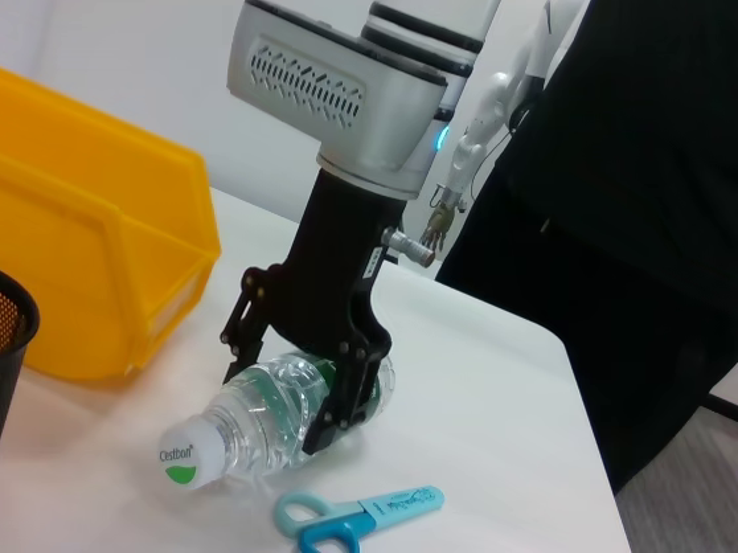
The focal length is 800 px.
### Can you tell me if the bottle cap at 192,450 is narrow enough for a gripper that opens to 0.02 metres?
no

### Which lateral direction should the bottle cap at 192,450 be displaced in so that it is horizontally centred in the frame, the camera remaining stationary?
right

